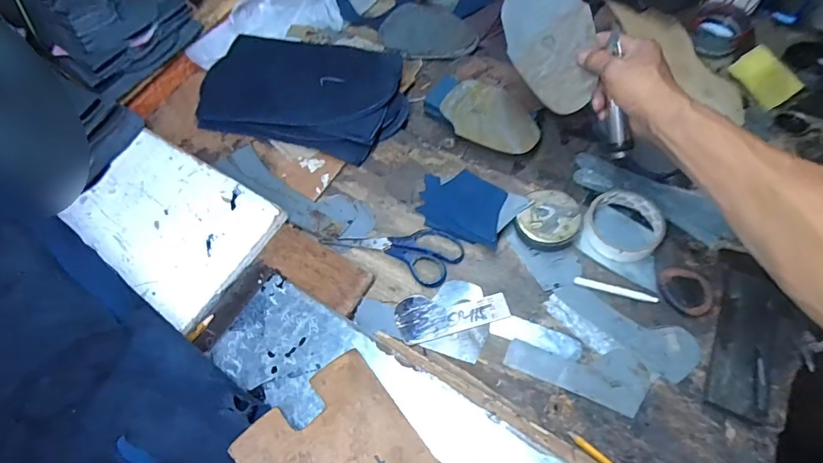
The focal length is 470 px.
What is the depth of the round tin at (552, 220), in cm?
56.3
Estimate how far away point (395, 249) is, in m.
0.58
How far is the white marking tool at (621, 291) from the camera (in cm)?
52.5
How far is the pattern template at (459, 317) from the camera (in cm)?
53.6
